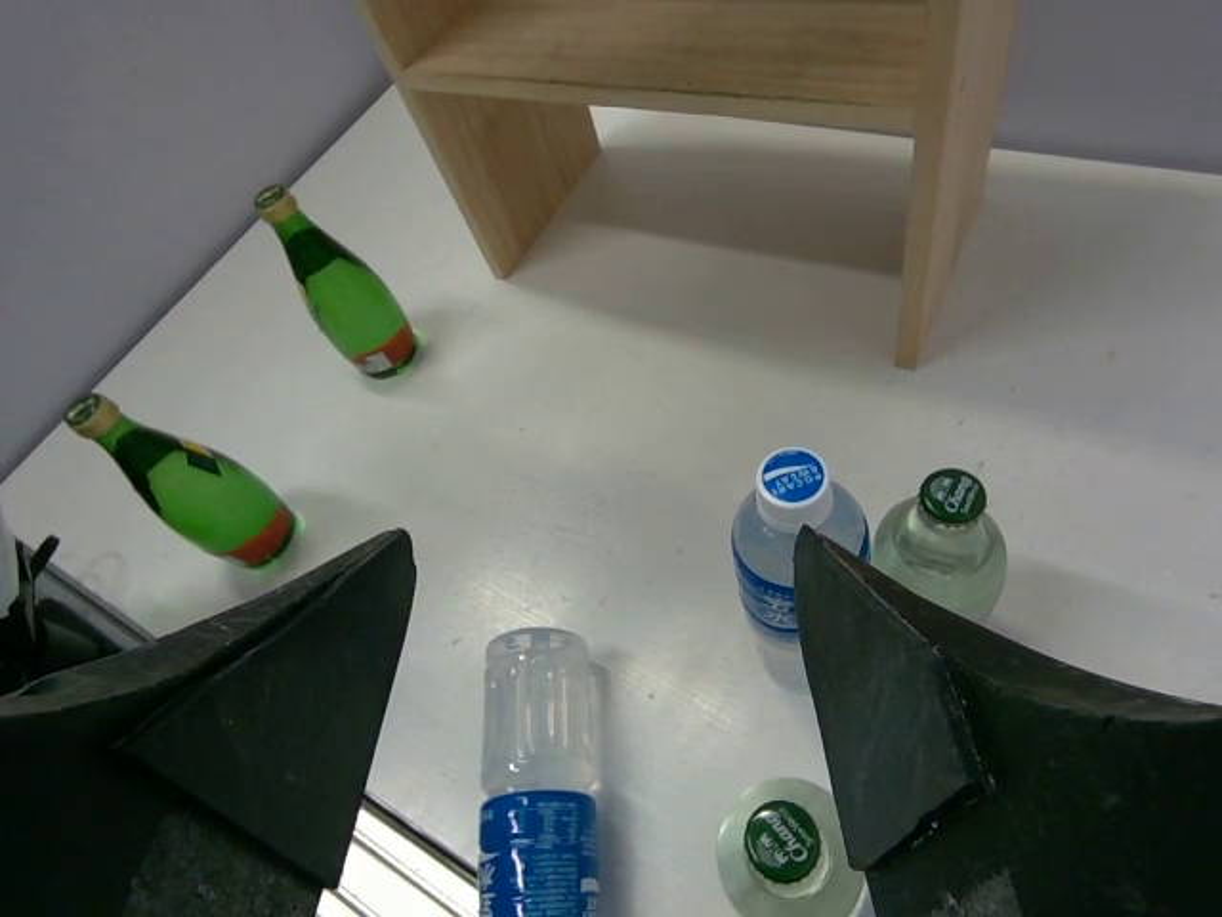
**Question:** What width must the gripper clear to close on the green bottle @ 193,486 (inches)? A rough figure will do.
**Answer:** 2 in

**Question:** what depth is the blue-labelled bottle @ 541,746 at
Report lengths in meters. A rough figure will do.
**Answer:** 0.43 m

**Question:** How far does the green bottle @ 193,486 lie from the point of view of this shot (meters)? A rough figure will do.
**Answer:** 0.53 m

